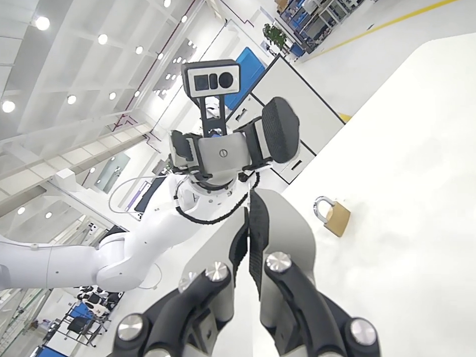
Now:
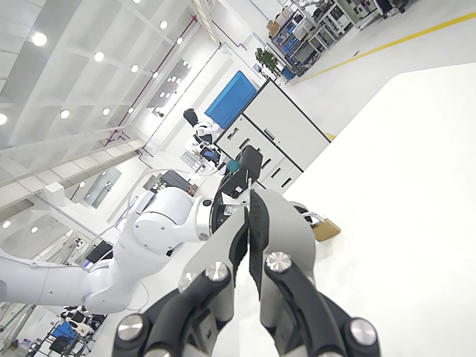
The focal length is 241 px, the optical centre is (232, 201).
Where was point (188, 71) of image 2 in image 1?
[194, 51]
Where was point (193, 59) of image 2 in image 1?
[199, 38]
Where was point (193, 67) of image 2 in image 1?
[199, 47]
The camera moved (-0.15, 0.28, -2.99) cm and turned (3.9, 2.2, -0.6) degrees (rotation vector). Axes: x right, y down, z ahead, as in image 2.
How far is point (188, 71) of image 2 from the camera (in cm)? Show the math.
Same point in image 1: (194, 51)
Lens distortion: small
With the camera's turn undone = (194, 51) rotated by (-3.9, -2.2, 0.6) degrees = (188, 72)
Shift in y = 72 − 71 = 1 px, too small to triangulate
Depth by eye ≈ 653.7 cm
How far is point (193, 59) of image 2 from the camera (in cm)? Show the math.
Same point in image 1: (199, 38)
Lens distortion: small
With the camera's turn undone = (199, 38) rotated by (-3.9, -2.2, 0.6) degrees = (193, 60)
Shift in y = 60 − 59 = 1 px, too small to triangulate
Depth by eye ≈ 656.3 cm
